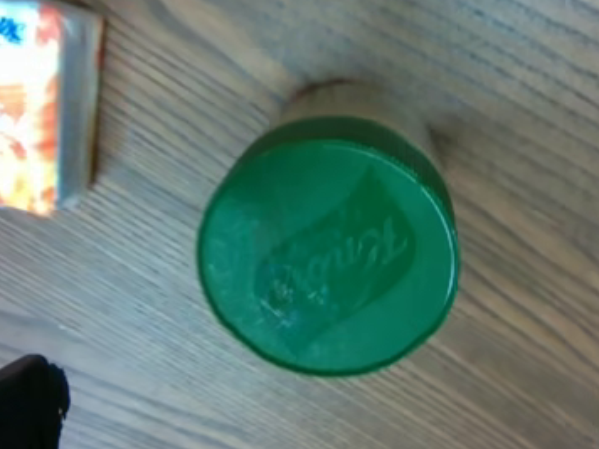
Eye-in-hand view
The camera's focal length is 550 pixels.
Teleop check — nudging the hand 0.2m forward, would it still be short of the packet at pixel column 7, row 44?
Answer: no
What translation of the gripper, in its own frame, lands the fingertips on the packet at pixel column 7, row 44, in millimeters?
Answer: 111mm left, 40mm up, 107mm forward
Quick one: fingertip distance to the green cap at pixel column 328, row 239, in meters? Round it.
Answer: about 0.04m
